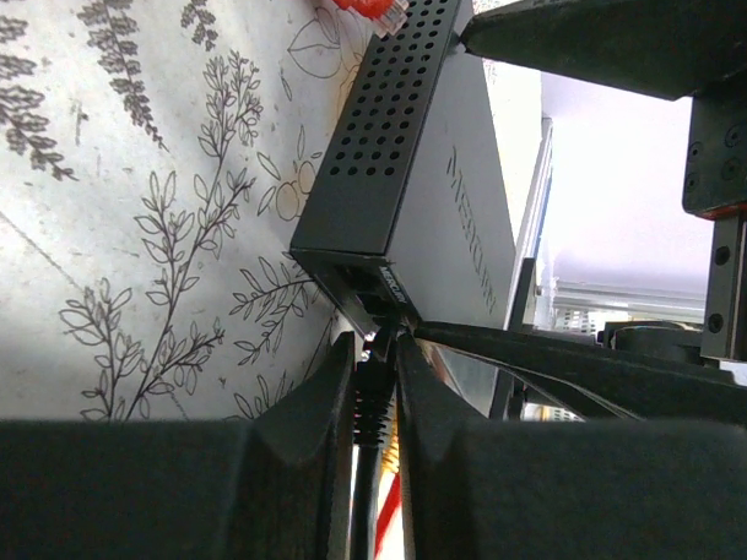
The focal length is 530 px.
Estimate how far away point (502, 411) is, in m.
0.394
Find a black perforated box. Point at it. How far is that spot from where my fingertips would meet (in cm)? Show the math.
Where the fingertips would meet: pixel (377, 338), depth: about 14.9 cm
Black perforated box: pixel (402, 238), depth: about 12.5 cm
Ahead = object depth - fingertip depth = 12.5 - 14.9 = -2.4 cm
Right of the fingertips: about 0.6 cm
Down from the fingertips: about -2.7 cm
Total distance = sqrt(ahead^2 + right^2 + down^2) = sqrt((-2.4)^2 + 0.6^2 + (-2.7)^2) = 3.7 cm
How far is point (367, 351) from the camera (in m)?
0.148
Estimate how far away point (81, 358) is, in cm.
7.7
